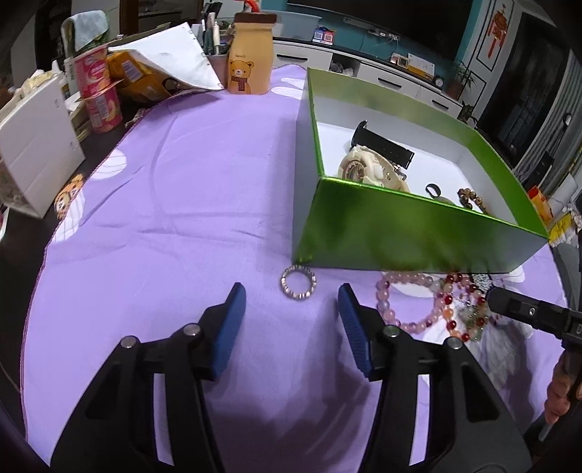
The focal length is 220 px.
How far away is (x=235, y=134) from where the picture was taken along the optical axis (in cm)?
22.2

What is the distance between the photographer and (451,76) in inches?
57.27

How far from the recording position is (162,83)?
23.9 centimetres

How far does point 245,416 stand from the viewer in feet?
0.281

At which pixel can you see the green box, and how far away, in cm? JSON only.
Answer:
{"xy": [400, 233], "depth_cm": 11.3}

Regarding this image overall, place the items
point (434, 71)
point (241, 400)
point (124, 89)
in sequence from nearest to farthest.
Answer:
point (241, 400)
point (124, 89)
point (434, 71)

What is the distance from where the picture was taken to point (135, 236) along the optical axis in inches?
5.29

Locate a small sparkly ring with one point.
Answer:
(298, 282)

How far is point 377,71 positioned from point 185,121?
6.083 ft

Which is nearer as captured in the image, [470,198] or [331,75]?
[331,75]

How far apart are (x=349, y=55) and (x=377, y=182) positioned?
1.810m

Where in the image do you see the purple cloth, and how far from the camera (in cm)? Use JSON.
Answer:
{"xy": [175, 204], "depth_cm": 15.6}

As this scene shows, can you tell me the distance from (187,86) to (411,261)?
14.72 inches

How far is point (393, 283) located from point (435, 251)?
0.127 feet

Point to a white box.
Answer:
[36, 146]

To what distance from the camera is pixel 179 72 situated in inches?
8.91

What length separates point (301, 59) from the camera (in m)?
1.346

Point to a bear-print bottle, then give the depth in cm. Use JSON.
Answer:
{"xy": [251, 62], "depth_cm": 25.4}

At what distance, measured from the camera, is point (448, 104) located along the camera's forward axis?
1.529m

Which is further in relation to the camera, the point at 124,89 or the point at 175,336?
the point at 124,89

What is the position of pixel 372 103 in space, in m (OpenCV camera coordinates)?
(0.102, -0.159, 0.233)

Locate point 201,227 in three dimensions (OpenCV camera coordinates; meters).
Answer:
(-0.062, -0.002, 0.148)
